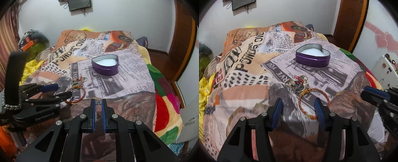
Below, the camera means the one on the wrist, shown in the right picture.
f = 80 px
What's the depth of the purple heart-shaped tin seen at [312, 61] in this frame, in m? The camera is 0.197 metres from the purple heart-shaped tin seen at [312, 61].
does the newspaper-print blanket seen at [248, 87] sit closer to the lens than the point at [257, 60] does yes
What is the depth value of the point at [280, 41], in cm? 29.0 centimetres from the camera.
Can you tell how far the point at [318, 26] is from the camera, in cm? It's roughly 150.5 centimetres from the lens.
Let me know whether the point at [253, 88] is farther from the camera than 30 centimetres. no
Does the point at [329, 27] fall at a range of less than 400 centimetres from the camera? yes
